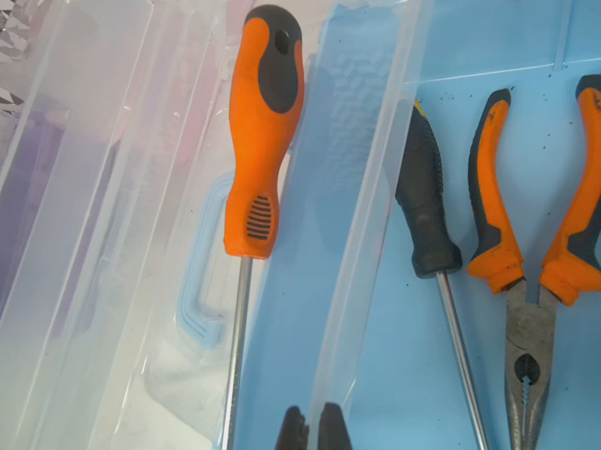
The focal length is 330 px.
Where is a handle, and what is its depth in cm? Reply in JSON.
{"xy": [267, 90], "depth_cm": 13.1}
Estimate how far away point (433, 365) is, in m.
0.156
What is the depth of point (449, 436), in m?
0.147
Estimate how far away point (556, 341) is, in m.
0.135
